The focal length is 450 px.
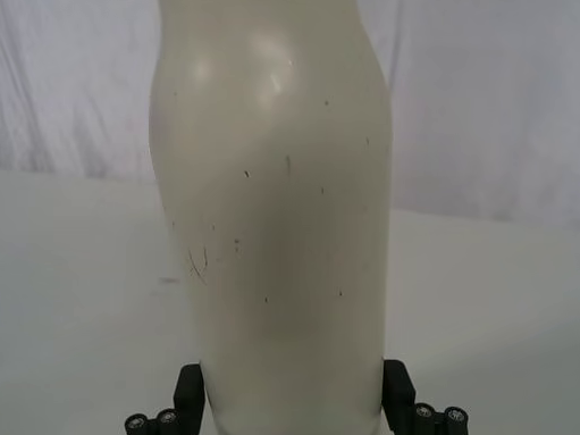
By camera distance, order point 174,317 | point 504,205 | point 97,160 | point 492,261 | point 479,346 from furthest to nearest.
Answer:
point 97,160 → point 504,205 → point 492,261 → point 174,317 → point 479,346

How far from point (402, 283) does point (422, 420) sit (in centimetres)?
19.9

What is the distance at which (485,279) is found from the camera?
33.4cm

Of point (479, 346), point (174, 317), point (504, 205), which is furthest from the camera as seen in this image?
point (504, 205)

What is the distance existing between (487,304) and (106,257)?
1.066 ft

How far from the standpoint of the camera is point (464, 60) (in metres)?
0.404

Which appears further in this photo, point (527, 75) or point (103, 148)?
point (103, 148)

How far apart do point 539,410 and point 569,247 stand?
0.609 ft

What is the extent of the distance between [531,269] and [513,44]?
191mm

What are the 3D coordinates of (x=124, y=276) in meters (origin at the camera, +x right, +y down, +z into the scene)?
(-0.143, 0.051, 0.379)

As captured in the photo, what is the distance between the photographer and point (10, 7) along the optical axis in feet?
1.846

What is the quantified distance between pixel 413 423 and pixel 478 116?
0.346 metres

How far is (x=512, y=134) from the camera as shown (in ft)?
1.372

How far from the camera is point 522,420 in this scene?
0.729ft

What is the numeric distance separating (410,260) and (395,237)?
0.132 feet

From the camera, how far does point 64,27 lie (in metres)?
0.546

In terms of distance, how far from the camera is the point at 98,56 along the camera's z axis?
0.545 metres

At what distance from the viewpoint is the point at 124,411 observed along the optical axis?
24.5cm

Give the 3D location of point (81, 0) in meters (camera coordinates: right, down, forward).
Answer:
(-0.245, -0.254, 0.520)

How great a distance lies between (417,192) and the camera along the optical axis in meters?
0.476

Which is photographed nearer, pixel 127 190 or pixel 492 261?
pixel 492 261

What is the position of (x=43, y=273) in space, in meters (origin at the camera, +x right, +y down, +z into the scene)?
(-0.222, 0.050, 0.392)

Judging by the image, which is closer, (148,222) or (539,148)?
(539,148)
